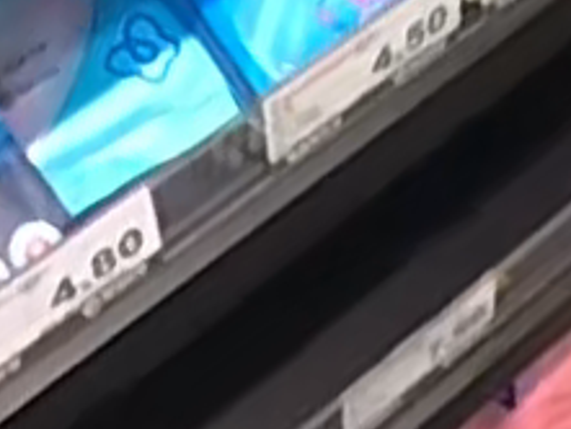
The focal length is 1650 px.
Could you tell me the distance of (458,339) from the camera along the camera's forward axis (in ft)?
2.393

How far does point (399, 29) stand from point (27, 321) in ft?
0.534

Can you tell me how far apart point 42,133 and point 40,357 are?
77 mm

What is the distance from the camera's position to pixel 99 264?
20.41 inches

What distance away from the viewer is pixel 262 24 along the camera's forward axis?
1.837ft

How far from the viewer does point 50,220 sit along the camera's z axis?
527 millimetres

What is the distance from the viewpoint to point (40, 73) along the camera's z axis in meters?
0.553

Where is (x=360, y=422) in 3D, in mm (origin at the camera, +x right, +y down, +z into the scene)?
(32, 89, 714)

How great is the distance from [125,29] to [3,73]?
0.144ft

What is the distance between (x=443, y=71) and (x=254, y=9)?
8.2cm

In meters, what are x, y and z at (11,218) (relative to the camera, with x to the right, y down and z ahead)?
(-0.086, 0.001, 0.522)

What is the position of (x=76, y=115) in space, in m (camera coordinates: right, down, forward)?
(-0.070, -0.033, 0.552)

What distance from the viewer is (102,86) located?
55.6 centimetres

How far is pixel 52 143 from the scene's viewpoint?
54.9 cm

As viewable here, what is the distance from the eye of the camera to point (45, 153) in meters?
0.549

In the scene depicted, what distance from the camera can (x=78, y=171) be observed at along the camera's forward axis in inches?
21.72
